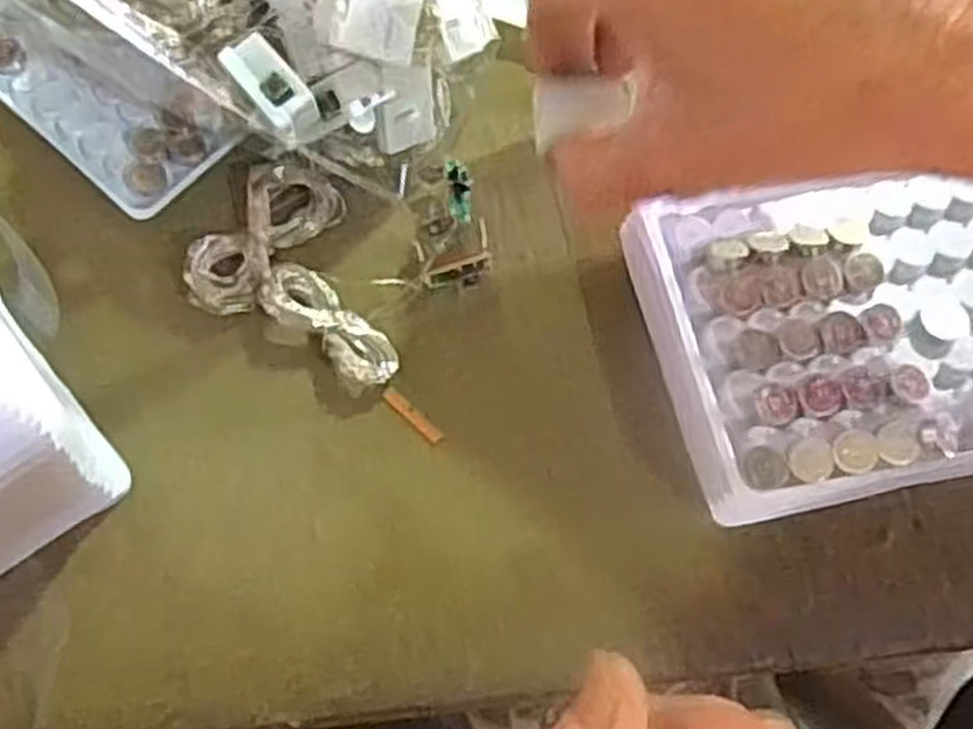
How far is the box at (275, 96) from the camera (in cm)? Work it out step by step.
Endpoints: (236, 42), (313, 138)
Actual span: about 3.3 cm
Span in pixels = sqrt((313 - 236)^2 + (138 - 42)^2) = 123 px
Focal length: about 970 px
Distance = focal length * actual span / span in pixels = 970 * 3.3 / 123 = 26.0 cm
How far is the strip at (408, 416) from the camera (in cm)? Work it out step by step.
Endpoints: (383, 390), (441, 443)
Actual span: about 2.2 cm
Span in pixels = sqrt((441 - 383)^2 + (443 - 390)^2) = 79 px
Distance = focal length * actual span / span in pixels = 970 * 2.2 / 79 = 27.0 cm
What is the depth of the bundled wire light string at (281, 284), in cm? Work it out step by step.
Endpoints: (186, 249), (399, 365)
Actual span: about 7.2 cm
Span in pixels = sqrt((399 - 186)^2 + (365 - 249)^2) = 243 px
Distance = focal length * actual span / span in pixels = 970 * 7.2 / 243 = 28.7 cm
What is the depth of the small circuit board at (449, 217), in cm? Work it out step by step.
Endpoints: (446, 160), (466, 283)
Actual span: about 3.8 cm
Span in pixels = sqrt((466 - 446)^2 + (283 - 160)^2) = 125 px
Distance = focal length * actual span / span in pixels = 970 * 3.8 / 125 = 29.5 cm
